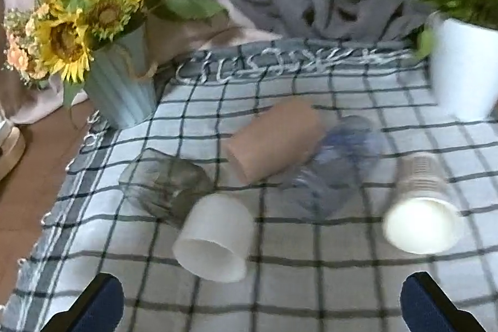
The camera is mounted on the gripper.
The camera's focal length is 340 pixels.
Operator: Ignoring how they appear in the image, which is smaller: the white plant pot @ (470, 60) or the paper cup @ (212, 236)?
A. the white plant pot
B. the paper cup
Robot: B
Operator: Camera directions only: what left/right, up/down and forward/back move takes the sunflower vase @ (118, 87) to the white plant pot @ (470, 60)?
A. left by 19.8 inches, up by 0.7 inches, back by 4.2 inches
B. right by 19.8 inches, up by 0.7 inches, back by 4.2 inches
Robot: B
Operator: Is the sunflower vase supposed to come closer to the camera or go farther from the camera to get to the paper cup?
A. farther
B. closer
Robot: B
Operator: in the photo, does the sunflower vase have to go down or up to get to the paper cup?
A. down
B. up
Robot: A
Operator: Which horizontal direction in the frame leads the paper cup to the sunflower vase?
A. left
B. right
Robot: A
